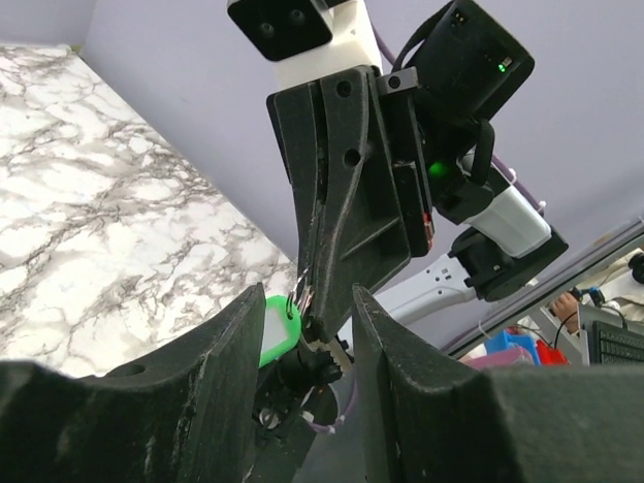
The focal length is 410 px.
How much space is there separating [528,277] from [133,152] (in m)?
0.708

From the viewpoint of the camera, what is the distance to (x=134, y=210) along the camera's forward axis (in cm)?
68.0

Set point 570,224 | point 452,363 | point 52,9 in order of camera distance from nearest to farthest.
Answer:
1. point 452,363
2. point 570,224
3. point 52,9

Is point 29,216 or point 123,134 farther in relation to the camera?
point 123,134

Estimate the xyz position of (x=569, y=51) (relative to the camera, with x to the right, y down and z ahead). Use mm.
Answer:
(377, -290, 609)

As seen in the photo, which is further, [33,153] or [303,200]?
[33,153]

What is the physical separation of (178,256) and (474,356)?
701mm

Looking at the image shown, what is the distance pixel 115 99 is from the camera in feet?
2.740

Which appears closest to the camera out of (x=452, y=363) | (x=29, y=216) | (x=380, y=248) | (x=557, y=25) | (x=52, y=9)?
(x=452, y=363)

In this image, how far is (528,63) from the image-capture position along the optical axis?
9.84 inches

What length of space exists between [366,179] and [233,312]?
0.114 m

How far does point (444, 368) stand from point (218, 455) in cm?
5.1

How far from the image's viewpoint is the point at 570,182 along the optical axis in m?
0.677

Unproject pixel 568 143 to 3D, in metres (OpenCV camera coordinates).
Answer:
(0.405, -0.160, 0.657)

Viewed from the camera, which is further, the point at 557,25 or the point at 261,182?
the point at 261,182

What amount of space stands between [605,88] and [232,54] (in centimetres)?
64.7

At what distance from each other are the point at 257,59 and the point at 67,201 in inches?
16.75

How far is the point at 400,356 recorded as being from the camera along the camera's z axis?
0.277ft

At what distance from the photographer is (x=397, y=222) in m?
0.207

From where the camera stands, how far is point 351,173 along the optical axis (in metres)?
0.181

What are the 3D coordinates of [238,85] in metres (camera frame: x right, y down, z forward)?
(-0.166, -0.313, 0.810)

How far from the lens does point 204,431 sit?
75mm

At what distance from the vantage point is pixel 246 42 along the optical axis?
0.773 metres
